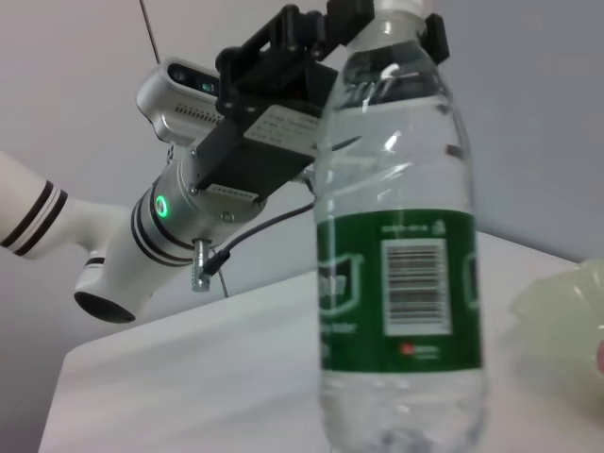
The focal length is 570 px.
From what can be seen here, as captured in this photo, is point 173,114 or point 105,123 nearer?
point 173,114

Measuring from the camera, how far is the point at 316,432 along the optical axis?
45.2 centimetres

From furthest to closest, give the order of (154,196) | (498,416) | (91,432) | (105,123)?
(105,123) > (91,432) > (498,416) > (154,196)

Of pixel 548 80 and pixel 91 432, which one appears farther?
pixel 548 80

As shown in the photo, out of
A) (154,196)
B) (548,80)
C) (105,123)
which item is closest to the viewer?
(154,196)

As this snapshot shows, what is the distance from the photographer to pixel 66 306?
754 mm

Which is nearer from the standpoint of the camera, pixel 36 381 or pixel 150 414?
pixel 150 414

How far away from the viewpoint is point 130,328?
77.0 centimetres

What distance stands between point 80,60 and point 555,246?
619 millimetres

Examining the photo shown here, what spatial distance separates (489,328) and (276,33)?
17.00 inches

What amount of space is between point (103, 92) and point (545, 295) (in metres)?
0.554

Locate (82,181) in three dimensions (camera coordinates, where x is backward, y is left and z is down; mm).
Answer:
(-728, 285, -59)

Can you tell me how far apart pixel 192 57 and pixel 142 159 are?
14.7 centimetres

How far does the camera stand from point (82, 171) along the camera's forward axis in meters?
0.725

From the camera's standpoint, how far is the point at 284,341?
62.6 centimetres

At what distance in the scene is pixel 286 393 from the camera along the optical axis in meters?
0.520

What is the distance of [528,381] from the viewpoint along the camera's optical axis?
456mm

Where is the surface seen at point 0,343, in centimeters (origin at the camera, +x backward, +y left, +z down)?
(-73.8, 39.4, 14.7)

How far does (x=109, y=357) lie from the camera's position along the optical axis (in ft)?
2.277

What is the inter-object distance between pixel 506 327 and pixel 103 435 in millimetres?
387

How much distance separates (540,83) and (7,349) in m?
0.726

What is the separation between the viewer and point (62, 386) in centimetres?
64.3

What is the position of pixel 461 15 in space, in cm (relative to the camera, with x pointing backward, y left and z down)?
(-74.8, -19.9, -27.6)
